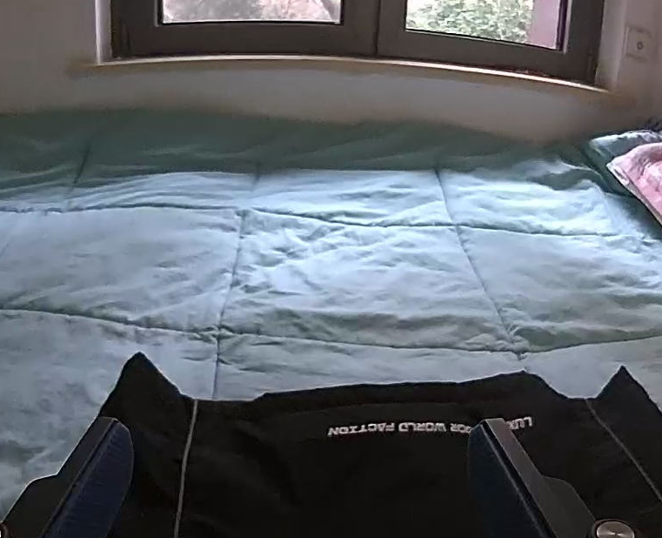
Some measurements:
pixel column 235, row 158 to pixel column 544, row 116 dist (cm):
76.6
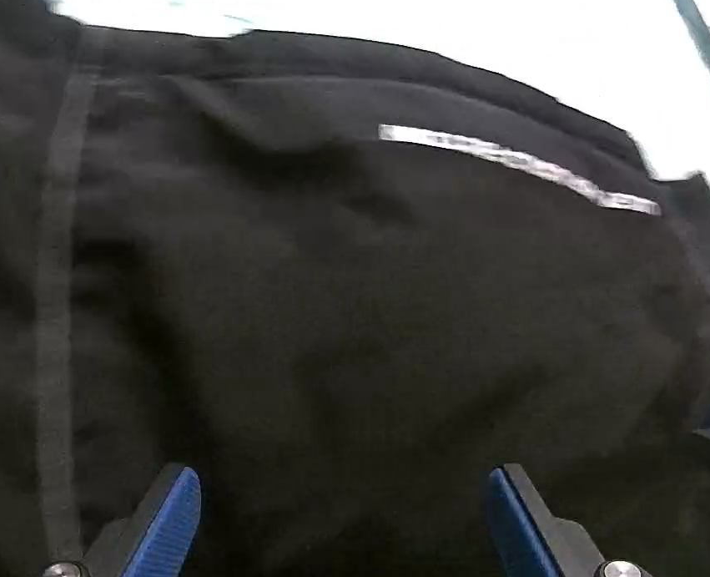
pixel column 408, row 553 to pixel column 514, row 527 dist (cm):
7.4
